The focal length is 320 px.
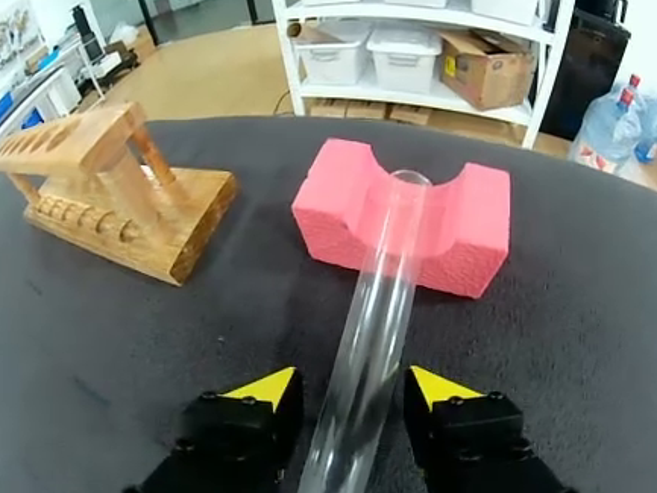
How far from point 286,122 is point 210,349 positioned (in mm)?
163

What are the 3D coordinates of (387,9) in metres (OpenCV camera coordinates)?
(0.193, -0.892, 0.949)

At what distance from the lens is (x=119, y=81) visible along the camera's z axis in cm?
263.5

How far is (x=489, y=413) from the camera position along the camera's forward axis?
0.226ft

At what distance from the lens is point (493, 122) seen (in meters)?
1.35

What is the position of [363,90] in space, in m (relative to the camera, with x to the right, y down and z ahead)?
(0.141, -0.700, 1.310)

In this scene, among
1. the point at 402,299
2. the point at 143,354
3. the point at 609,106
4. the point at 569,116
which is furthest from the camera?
the point at 569,116

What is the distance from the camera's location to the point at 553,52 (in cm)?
83.1

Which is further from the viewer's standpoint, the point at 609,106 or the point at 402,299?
the point at 609,106

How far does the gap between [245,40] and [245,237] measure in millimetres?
3095

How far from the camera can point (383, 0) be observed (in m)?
0.97

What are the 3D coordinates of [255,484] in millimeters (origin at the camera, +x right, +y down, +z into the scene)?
(-18, 52, 56)

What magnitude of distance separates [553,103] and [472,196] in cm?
157.1

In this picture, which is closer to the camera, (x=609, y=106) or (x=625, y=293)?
(x=625, y=293)

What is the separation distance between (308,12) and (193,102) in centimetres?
117.6

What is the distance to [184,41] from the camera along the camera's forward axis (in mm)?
2899

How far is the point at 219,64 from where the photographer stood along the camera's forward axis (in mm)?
2199

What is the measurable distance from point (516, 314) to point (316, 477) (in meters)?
0.10

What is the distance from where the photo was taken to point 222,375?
0.12 meters

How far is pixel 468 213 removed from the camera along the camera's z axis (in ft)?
0.35

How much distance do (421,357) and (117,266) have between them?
0.574ft

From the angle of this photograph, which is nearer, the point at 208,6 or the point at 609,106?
the point at 609,106

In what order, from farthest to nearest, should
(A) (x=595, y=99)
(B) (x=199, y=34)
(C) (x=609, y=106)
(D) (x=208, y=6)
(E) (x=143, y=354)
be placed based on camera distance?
(B) (x=199, y=34) > (D) (x=208, y=6) > (A) (x=595, y=99) > (C) (x=609, y=106) > (E) (x=143, y=354)
